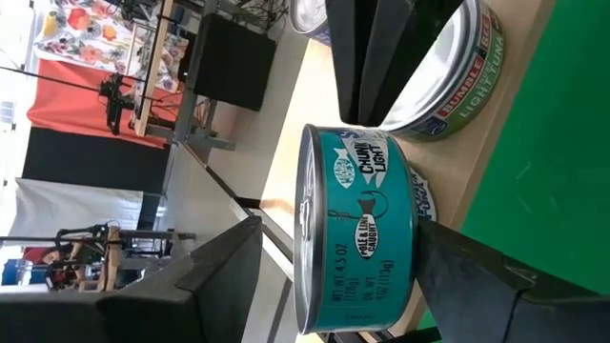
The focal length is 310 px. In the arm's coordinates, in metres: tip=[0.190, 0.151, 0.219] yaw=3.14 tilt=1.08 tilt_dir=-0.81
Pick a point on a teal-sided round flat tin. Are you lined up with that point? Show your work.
Teal-sided round flat tin: at (357, 237)
Spot straight below the gripper: (336, 228)
Error right in the picture: about 0.017 m
Error up in the picture: about -0.006 m
Picture right, in the arm's axes = (cos(yaw), sin(yaw)) = (cos(3.14), sin(3.14)) = (-1.000, 0.002)
Picture up, in the arm's axes = (-sin(yaw), cos(yaw)) = (-0.002, -1.000)
Move = error right * picture right + error up * picture up = 0.017 * (-1.000, 0.002) + (-0.006) * (-0.002, -1.000) = (-0.017, 0.006) m
Goal = tip + move = (0.190, 0.151) + (-0.017, 0.006) = (0.173, 0.157) m
Distance to move = sqrt((-0.017)^2 + 0.006^2) = 0.018 m
Lined up (within 0.02 m)? 0.018 < 0.02, so yes
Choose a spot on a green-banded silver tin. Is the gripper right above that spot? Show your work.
Green-banded silver tin: at (448, 70)
Spot straight below the gripper: (336, 228)
Error right in the picture: about 0.029 m
Error up in the picture: about 0.070 m
Picture right, in the arm's axes = (cos(yaw), sin(yaw)) = (cos(3.14), sin(3.14)) = (-1.000, 0.002)
Picture up, in the arm's axes = (-sin(yaw), cos(yaw)) = (-0.002, -1.000)
Move = error right * picture right + error up * picture up = 0.029 * (-1.000, 0.002) + 0.070 * (-0.002, -1.000) = (-0.029, -0.070) m
Goal = tip + move = (0.190, 0.151) + (-0.029, -0.070) = (0.161, 0.081) m
Distance to move = sqrt((-0.029)^2 + (-0.070)^2) = 0.076 m
Lined up (within 0.02 m)? 0.076 >= 0.02, so no
